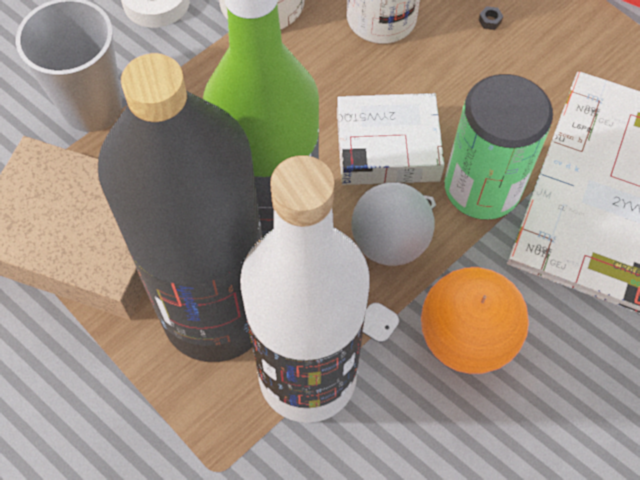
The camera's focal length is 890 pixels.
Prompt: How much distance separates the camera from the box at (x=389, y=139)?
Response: ~0.757 m

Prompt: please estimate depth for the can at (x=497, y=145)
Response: ~0.650 m

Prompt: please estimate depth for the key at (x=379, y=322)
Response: ~0.711 m

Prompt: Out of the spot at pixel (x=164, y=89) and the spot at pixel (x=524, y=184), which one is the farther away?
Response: the spot at pixel (x=524, y=184)

